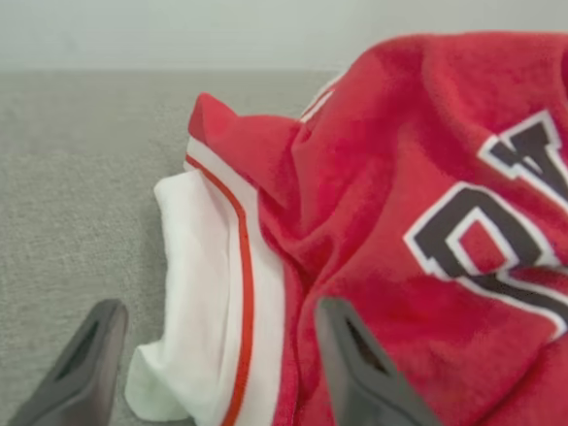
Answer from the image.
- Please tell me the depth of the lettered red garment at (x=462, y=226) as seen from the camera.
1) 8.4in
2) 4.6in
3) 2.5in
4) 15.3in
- 2
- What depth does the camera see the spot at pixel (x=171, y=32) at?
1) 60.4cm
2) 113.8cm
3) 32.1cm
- 1
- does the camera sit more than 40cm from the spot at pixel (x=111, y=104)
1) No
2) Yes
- 1
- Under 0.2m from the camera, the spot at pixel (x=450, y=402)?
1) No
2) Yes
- 2
